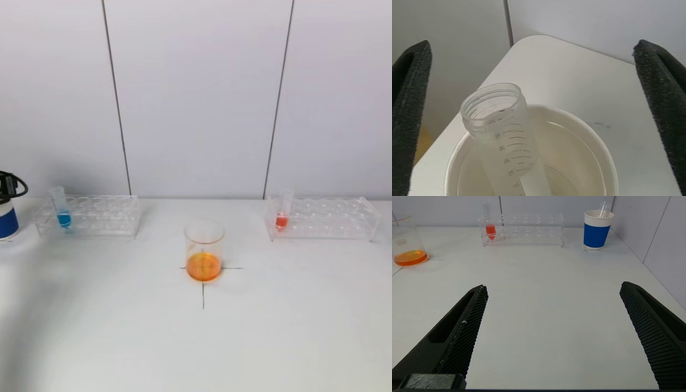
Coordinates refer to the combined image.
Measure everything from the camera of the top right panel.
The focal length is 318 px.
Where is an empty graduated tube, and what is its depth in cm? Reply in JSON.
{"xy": [501, 135], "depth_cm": 18.9}
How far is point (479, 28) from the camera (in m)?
0.45
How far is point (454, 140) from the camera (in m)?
0.30
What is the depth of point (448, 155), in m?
0.29
